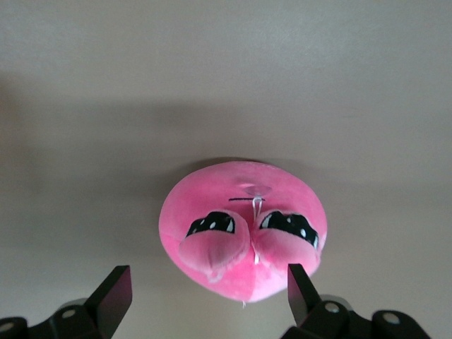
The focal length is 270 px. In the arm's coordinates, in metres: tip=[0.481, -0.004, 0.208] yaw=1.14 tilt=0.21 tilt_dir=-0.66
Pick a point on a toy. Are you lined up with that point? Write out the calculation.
Toy: at (239, 220)
Where the gripper would land: (216, 223)
Offset right in the image ≈ 0.017 m
Offset up in the image ≈ 0.000 m
Image right, in the arm's axes = (cos(yaw), sin(yaw)) = (cos(1.14), sin(1.14)) = (0.418, 0.909)
Image up, in the arm's axes = (-sin(yaw), cos(yaw)) = (-0.909, 0.418)
Move = offset right * image right + offset up * image up = 0.017 * (0.418, 0.909) + 0.000 * (-0.909, 0.418) = (0.007, 0.015) m
New position = tip + move = (0.481, -0.004) + (0.007, 0.015) = (0.488, 0.011) m
Distance to move = sqrt(0.007^2 + 0.015^2) = 0.017 m
Lined up (within 0.02 m)? 0.017 < 0.02, so yes
